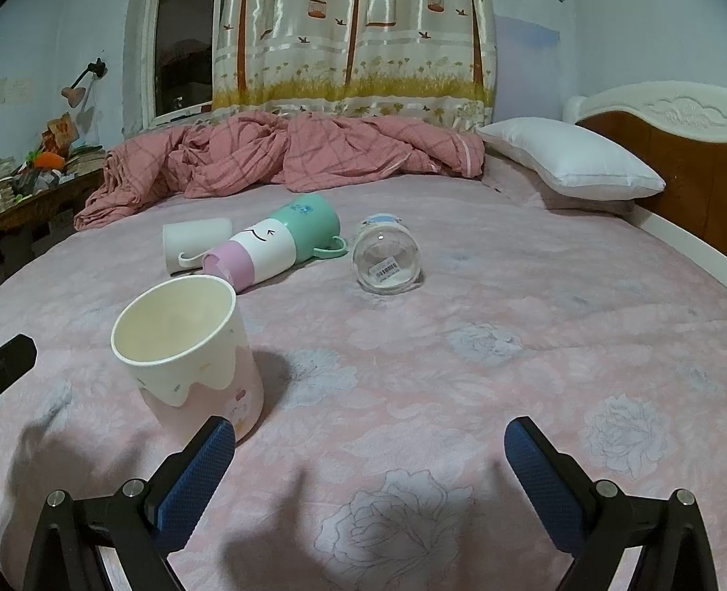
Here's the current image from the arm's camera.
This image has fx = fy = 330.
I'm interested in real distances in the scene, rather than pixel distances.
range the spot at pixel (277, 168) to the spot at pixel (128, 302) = 32.9 inches
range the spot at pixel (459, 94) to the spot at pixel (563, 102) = 21.3 inches
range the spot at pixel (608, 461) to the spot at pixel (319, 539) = 7.3 inches
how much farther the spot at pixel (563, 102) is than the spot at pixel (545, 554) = 39.5 inches
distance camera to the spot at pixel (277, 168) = 42.0 inches
